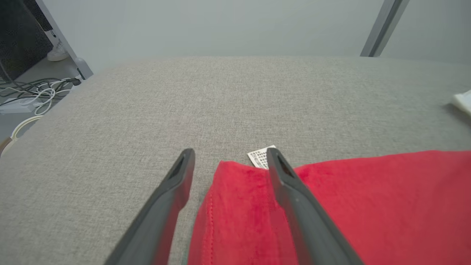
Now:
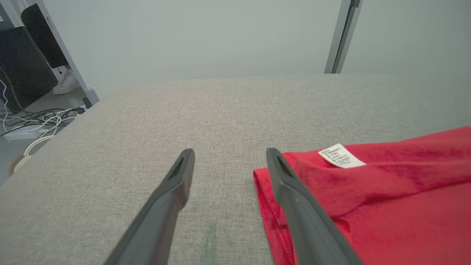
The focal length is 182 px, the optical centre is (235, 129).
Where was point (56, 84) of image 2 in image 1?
[51, 49]
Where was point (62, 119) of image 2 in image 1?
[56, 92]
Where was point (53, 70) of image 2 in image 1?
[46, 33]
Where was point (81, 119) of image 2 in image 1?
[51, 118]
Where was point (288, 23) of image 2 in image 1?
out of view
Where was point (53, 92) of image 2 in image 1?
[48, 58]
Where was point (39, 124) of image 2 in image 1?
[32, 96]
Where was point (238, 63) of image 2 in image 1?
[257, 36]
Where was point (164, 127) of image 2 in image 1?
[157, 147]
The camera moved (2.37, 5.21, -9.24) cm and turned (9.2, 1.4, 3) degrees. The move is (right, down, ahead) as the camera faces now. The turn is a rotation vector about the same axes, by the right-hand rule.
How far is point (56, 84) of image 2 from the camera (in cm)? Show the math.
Match in image 1: (51, 49)
Lens distortion: too large to triangulate
Depth ≈ 129.6 cm
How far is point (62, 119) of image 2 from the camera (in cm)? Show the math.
Match in image 1: (56, 92)
Lens distortion: too large to triangulate
Depth ≈ 96.5 cm
